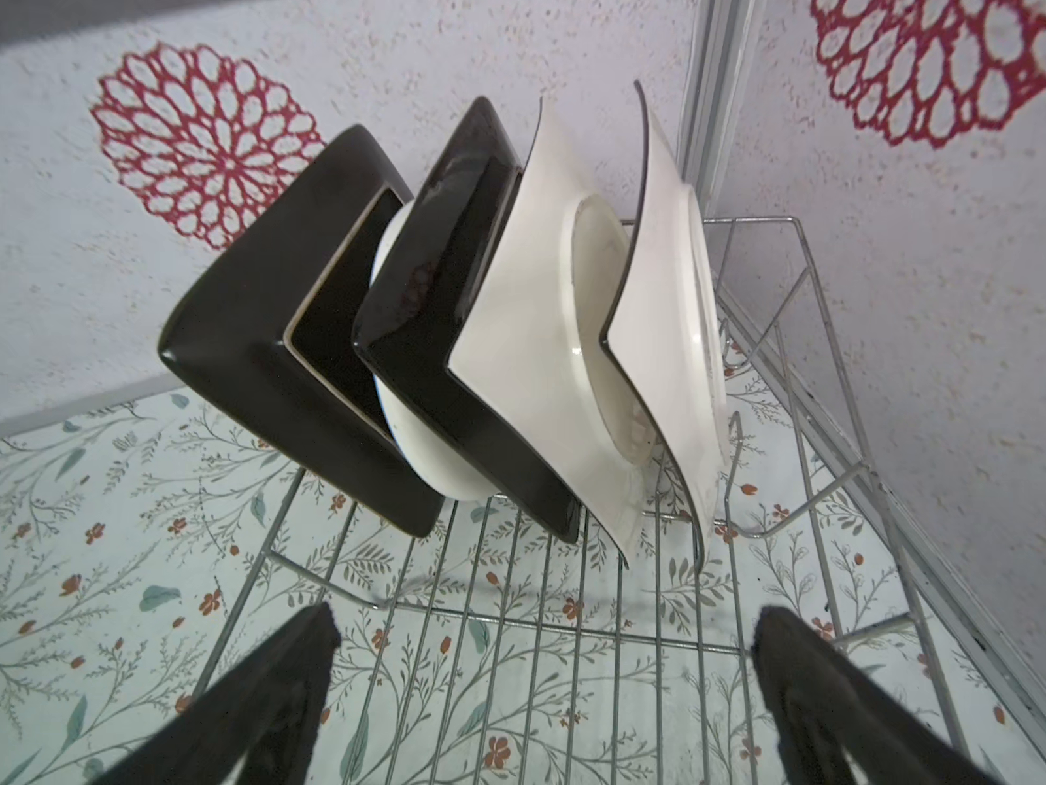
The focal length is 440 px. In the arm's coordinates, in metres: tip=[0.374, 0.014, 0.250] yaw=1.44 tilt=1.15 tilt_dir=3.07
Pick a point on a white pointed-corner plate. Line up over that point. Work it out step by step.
White pointed-corner plate: pixel (528, 358)
Going straight down, the gripper lands at: (589, 716)
Gap right in the image: about -0.011 m
Gap up in the image: about 0.104 m
Image right, in the arm's axes = (cos(yaw), sin(yaw)) = (cos(1.44), sin(1.44)) = (0.130, 0.991)
Image up, in the arm's axes = (-sin(yaw), cos(yaw)) = (-0.991, 0.130)
Move = gap right * image right + gap up * image up = -0.011 * (0.130, 0.991) + 0.104 * (-0.991, 0.130) = (-0.104, 0.003) m
New position = tip + move = (0.374, 0.014) + (-0.104, 0.003) = (0.270, 0.017) m
Distance to move = sqrt((-0.104)^2 + 0.003^2) = 0.104 m
Already lined up (within 0.02 m)? 0.104 >= 0.02, so no
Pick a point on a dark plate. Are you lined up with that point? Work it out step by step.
Dark plate: pixel (284, 284)
Going straight down, the gripper lands at: (589, 716)
Gap right in the image: about -0.133 m
Gap up in the image: about 0.154 m
Image right, in the arm's axes = (cos(yaw), sin(yaw)) = (cos(1.44), sin(1.44)) = (0.130, 0.991)
Image up, in the arm's axes = (-sin(yaw), cos(yaw)) = (-0.991, 0.130)
Move = gap right * image right + gap up * image up = -0.133 * (0.130, 0.991) + 0.154 * (-0.991, 0.130) = (-0.170, -0.112) m
New position = tip + move = (0.374, 0.014) + (-0.170, -0.112) = (0.204, -0.098) m
Distance to move = sqrt((-0.170)^2 + (-0.112)^2) = 0.204 m
Lined up (within 0.02 m)? 0.204 >= 0.02, so no
